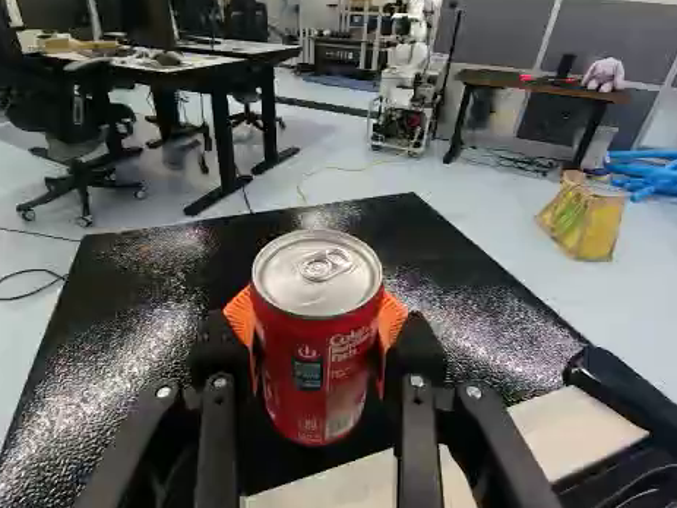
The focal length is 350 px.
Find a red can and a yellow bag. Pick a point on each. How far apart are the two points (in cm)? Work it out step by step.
Red can: pixel (318, 284), depth ≈ 14.6 cm
Yellow bag: pixel (581, 218), depth ≈ 177.7 cm
Difference across the image ≈ 136.7 cm
Depth difference = 177.7 - 14.6 = 163.1 cm
Distance = √(difference across the image² + depth difference²) = √(136.7² + 163.1²) = 212.8 cm
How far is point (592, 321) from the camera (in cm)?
144.3
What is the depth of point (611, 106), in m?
2.678
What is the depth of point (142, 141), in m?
2.968
